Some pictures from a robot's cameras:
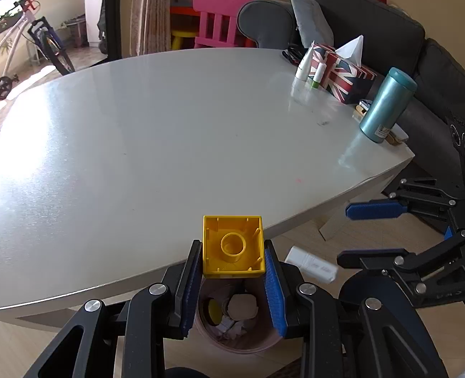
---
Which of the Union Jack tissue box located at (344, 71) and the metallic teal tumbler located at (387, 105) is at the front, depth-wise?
metallic teal tumbler
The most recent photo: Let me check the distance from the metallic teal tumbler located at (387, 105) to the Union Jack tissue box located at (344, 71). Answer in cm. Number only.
15.5
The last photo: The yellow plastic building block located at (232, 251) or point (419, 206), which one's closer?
yellow plastic building block located at (232, 251)
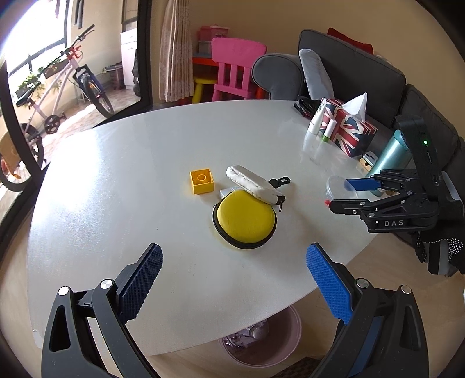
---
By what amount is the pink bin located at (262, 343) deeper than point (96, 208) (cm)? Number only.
22.1
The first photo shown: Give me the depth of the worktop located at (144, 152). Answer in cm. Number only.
27.0
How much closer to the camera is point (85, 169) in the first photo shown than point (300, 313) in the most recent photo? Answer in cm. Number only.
30.9
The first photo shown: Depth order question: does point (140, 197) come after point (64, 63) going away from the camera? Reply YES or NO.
NO
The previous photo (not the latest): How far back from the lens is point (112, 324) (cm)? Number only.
6.2
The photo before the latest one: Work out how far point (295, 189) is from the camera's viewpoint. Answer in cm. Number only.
27.1
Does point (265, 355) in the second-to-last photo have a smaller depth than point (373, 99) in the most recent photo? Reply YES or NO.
YES
